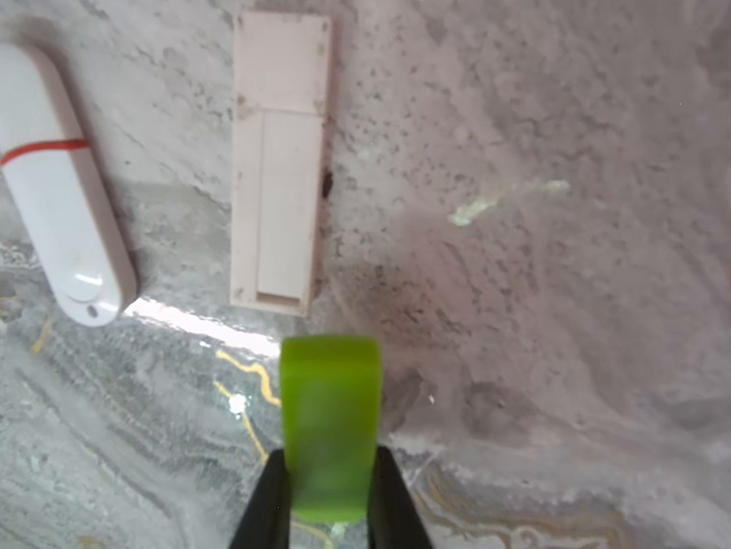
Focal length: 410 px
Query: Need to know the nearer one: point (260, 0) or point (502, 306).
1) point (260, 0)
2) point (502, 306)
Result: 1
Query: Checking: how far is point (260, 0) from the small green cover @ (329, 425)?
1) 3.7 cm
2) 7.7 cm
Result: 2
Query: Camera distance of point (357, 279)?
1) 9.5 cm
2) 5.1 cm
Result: 1
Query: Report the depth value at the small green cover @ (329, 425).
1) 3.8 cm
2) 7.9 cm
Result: 2
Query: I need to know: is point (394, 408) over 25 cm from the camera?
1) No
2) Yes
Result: 1
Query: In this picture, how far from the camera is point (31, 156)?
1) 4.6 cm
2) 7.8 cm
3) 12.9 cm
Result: 2
